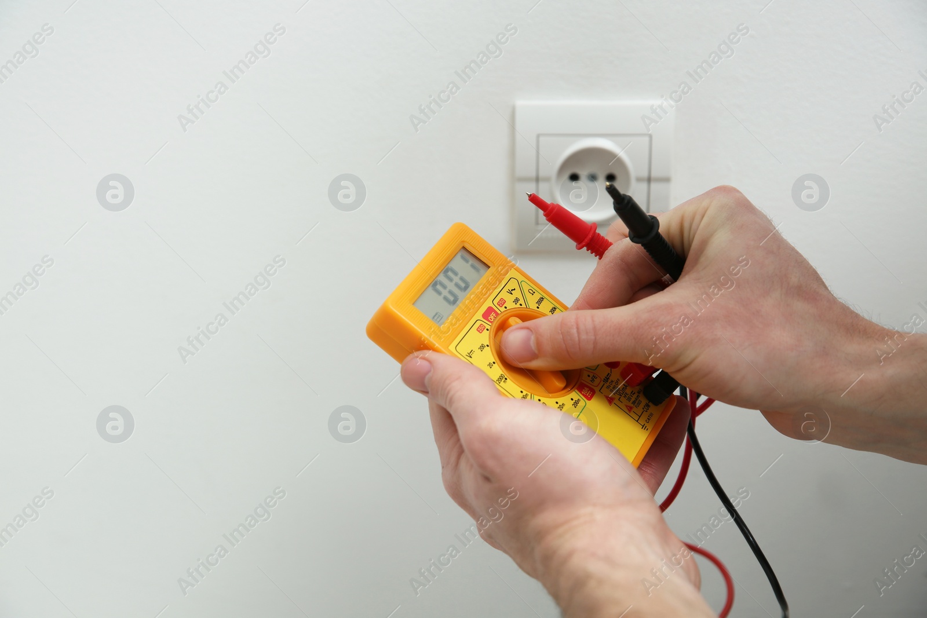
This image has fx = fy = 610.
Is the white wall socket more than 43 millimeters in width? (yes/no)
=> yes
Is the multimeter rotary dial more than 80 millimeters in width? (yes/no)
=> no
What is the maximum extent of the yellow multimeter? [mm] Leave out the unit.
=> 120
